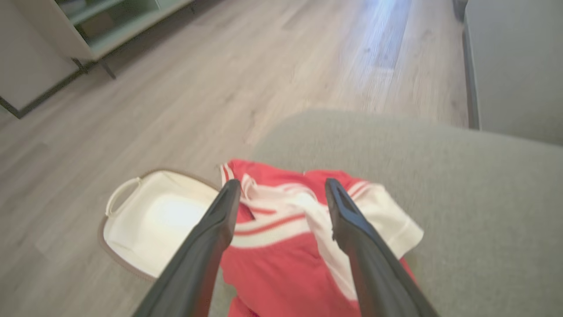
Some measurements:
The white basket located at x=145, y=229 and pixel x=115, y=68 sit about 166.9 cm from each other.
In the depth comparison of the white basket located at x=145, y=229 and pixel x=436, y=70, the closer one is the white basket located at x=145, y=229.
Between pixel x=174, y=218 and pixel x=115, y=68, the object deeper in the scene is pixel x=115, y=68.
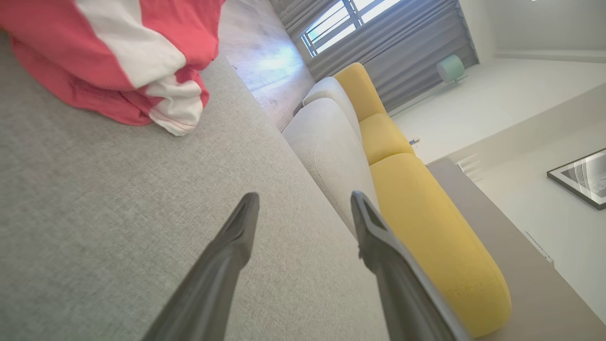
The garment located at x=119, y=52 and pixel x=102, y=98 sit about 3.5 cm from each other.
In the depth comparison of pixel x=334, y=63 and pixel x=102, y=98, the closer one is pixel x=102, y=98.
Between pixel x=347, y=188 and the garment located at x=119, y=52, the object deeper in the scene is pixel x=347, y=188.
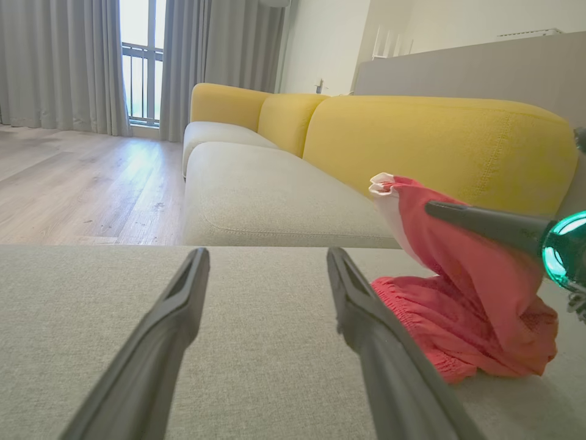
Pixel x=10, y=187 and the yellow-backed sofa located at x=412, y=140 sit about 185.8 cm from each other.
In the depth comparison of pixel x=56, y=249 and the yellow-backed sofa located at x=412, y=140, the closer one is pixel x=56, y=249.
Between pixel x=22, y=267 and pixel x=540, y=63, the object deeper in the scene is pixel x=540, y=63.
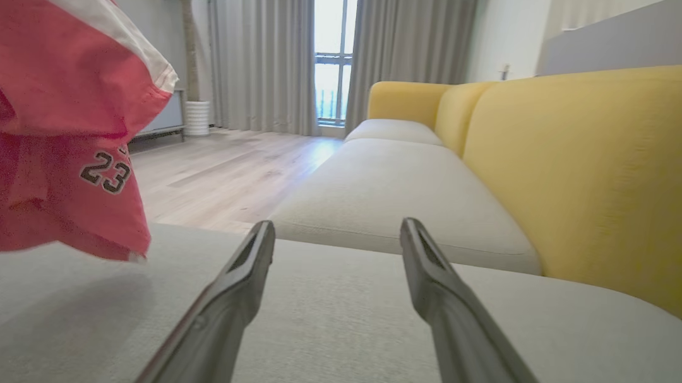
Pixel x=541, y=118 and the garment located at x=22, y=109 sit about 90.2 cm from each other.
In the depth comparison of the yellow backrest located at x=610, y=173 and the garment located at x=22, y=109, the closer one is the garment.
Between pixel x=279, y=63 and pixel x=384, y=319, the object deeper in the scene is pixel x=279, y=63.
